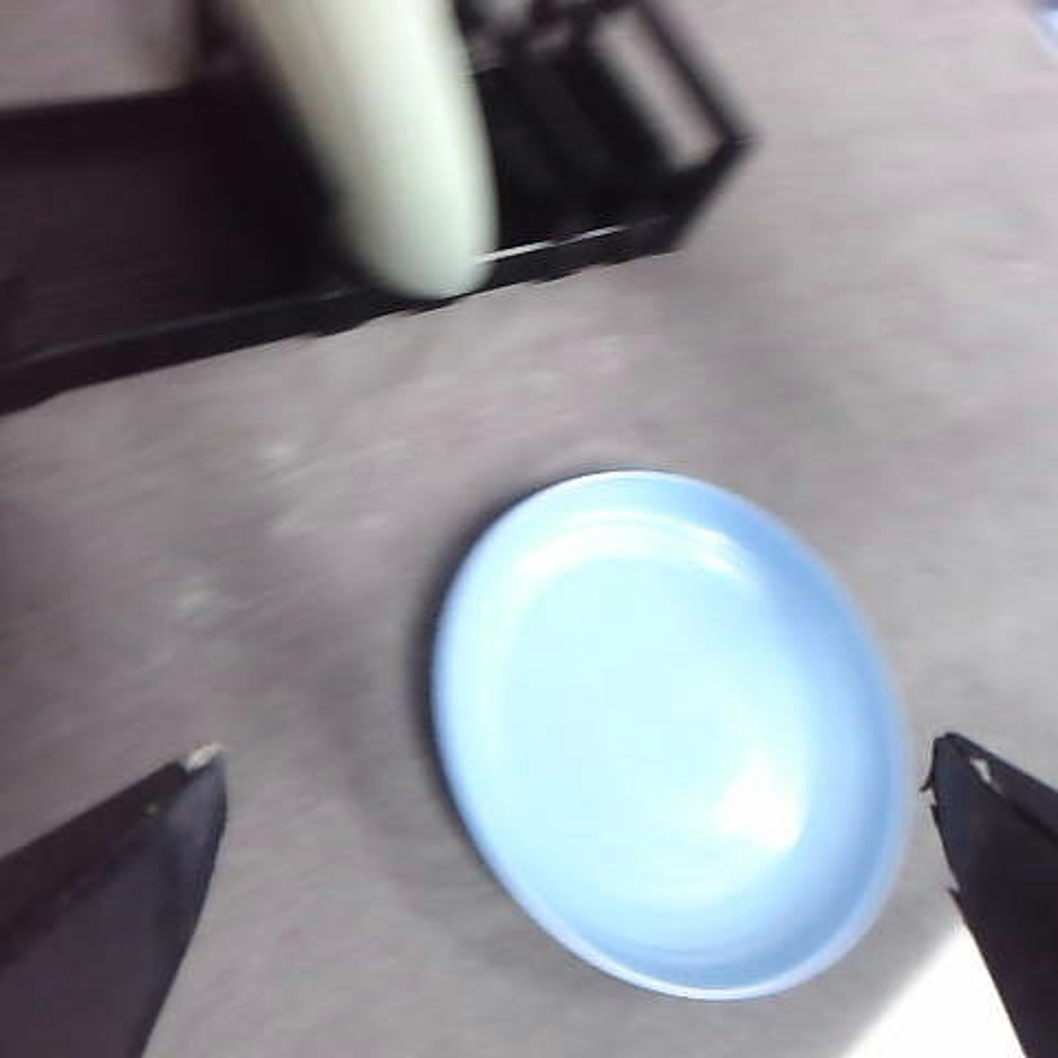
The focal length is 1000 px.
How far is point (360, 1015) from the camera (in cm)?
31.4
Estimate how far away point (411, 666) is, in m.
0.369
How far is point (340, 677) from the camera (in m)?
0.356
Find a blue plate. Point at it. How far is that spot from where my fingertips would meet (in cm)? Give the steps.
Where the fingertips would meet: at (589, 771), depth ≈ 12.3 cm
Blue plate: at (675, 739), depth ≈ 39.7 cm
Forward = object depth - fingertip depth = 39.7 - 12.3 = 27.4 cm
Right of the fingertips ≈ 3.6 cm
Down from the fingertips ≈ 5.3 cm
Total distance = sqrt(forward^2 + right^2 + down^2) = sqrt(27.4^2 + 3.6^2 + 5.3^2) = 28.1 cm
